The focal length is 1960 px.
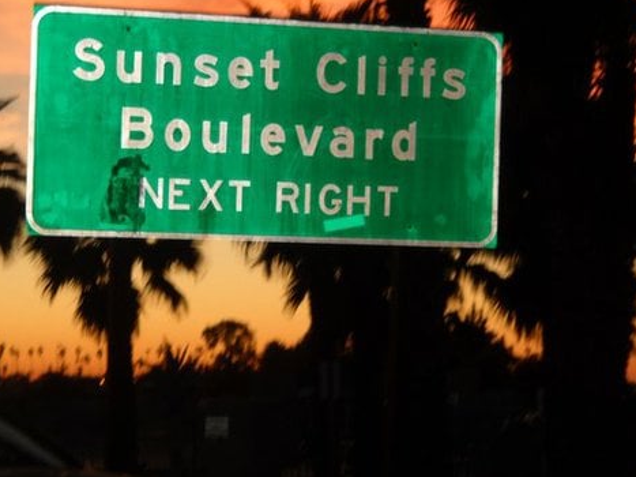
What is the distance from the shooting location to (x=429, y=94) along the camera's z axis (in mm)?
13424

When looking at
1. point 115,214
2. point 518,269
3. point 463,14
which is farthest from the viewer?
point 518,269

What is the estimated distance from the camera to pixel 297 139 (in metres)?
13.2

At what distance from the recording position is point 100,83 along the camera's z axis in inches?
510

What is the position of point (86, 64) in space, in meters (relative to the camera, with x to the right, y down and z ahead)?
(-1.53, -1.15, 12.91)

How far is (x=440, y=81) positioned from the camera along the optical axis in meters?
13.4

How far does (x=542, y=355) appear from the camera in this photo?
1554cm

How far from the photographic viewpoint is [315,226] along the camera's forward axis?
13.2 m

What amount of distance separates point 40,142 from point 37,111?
0.68ft

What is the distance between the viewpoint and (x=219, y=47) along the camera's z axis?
13.1 metres

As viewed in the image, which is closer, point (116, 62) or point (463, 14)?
point (116, 62)

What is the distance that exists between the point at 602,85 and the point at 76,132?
506 centimetres

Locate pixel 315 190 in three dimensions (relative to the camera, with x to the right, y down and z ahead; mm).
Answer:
(-18, -326, 13192)

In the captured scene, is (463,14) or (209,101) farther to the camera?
(463,14)

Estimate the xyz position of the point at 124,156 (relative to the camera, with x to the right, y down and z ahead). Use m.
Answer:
(-1.28, -0.55, 12.99)

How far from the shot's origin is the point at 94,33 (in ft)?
42.4

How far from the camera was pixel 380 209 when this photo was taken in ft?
43.9

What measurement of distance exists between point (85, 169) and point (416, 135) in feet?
7.48

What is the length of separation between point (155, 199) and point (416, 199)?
1.82 metres

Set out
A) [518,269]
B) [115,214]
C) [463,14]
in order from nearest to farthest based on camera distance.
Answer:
[115,214] < [463,14] < [518,269]

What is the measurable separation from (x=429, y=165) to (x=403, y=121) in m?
0.37

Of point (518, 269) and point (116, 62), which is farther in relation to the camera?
point (518, 269)

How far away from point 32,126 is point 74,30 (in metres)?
0.69
